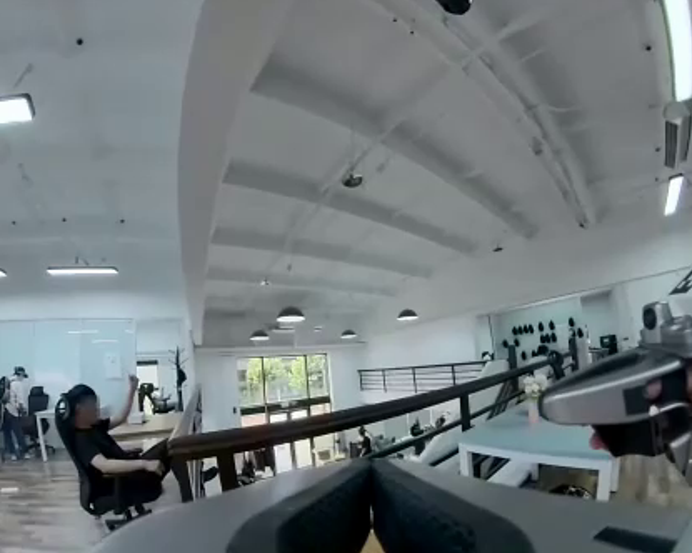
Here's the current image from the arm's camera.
Need depth of the surface at (x=234, y=260) from the camera. Round it.

5.4 m

Nearer to camera: the surface at (x=391, y=119), or the surface at (x=185, y=182)?

the surface at (x=185, y=182)

What distance separates the surface at (x=406, y=139) from the surface at (x=170, y=305)? Round it.

5.3 m

Tell me how far into the scene the surface at (x=422, y=274) sits, measured from the camera. Round it.

6.8 m

I'd like the distance from the camera to the surface at (x=406, y=139). Round it.

2.9 m

